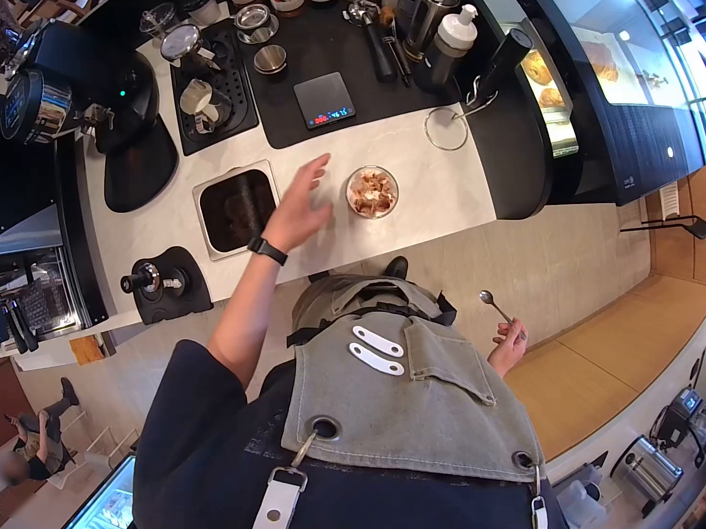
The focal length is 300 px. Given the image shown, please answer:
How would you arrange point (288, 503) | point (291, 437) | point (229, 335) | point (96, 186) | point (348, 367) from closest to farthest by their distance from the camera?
1. point (288, 503)
2. point (291, 437)
3. point (348, 367)
4. point (229, 335)
5. point (96, 186)

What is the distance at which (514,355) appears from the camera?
0.550 m

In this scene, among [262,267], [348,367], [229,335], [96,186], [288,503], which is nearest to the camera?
[288,503]

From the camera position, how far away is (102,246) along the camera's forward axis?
1.721 feet

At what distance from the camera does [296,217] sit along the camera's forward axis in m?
0.442

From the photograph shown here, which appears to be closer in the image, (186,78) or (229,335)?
(229,335)

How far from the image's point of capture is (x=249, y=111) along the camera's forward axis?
500 mm

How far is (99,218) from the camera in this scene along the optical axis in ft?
1.691

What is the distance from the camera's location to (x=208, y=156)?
51.3 cm

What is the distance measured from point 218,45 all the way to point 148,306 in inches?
24.50

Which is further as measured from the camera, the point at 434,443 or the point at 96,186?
the point at 96,186

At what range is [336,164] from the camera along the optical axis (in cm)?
52.5

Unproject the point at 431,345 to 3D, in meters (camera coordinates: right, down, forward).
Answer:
(0.095, 0.097, 0.338)

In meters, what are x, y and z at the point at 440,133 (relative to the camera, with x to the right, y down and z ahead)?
(0.176, -0.255, 0.525)

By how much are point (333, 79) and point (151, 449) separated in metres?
0.608

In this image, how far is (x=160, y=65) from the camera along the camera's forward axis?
472 millimetres

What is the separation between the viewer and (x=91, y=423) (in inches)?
62.84

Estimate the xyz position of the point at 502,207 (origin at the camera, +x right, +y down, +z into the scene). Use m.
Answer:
(0.291, -0.109, 0.514)

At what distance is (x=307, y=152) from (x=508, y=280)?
1442 mm

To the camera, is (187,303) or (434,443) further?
(187,303)

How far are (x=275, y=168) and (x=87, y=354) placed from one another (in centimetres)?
90.2

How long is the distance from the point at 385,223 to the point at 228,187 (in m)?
0.355

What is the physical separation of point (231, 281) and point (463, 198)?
1.595 ft
